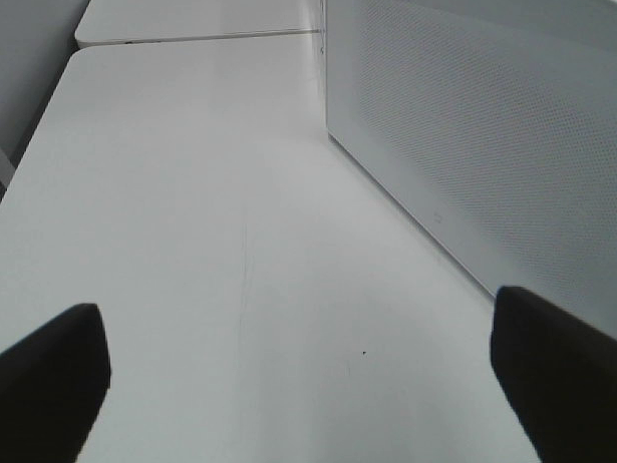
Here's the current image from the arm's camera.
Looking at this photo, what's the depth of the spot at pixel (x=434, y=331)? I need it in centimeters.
Around 39.6 centimeters
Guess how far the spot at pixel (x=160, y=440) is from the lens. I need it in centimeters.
Around 35.2 centimeters
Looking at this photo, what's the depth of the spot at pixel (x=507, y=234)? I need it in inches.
Around 14.2 inches
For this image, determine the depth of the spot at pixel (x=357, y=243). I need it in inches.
Around 17.9 inches
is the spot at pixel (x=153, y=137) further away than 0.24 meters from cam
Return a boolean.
True
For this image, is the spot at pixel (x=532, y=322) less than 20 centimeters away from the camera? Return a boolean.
True
